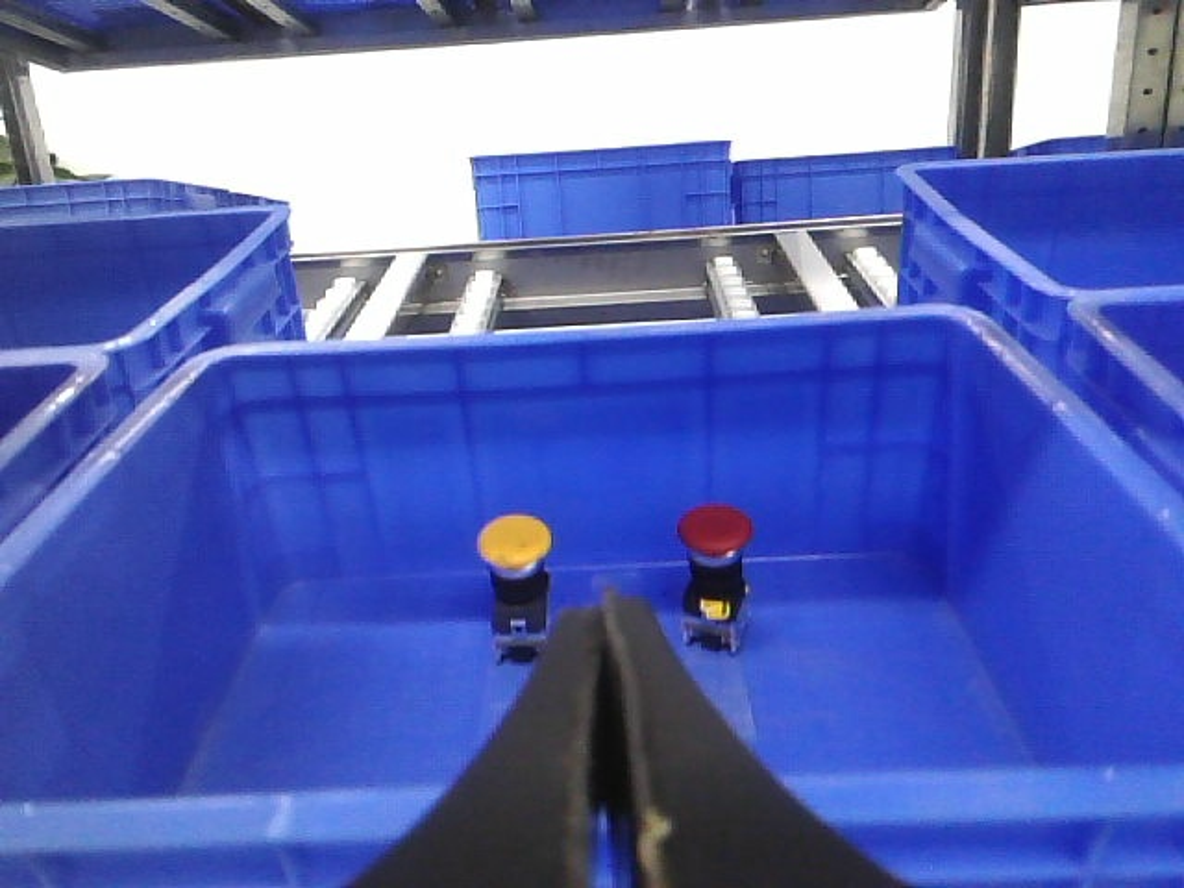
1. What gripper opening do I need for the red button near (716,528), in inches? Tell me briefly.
Maybe 1.5 inches.
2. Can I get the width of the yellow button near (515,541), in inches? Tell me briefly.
Close to 1.5 inches.
